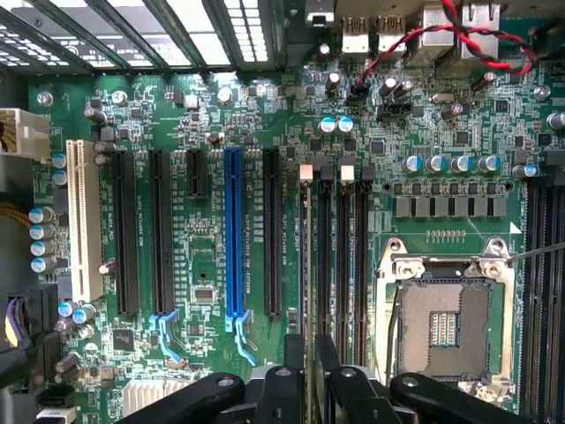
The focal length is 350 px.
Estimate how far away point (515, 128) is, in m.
0.187
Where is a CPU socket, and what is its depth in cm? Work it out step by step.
Location: (447, 326)
Edges: (398, 328), (488, 330)
Apparent span = √((488 - 398)² + (330 - 328)²) = 90 px
Actual span ≈ 5.0 cm
Distance = focal length · actual span / apparent span = 350 · 5.0 / 90 = 19.4 cm
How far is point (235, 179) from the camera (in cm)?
18.4
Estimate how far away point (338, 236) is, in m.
0.192
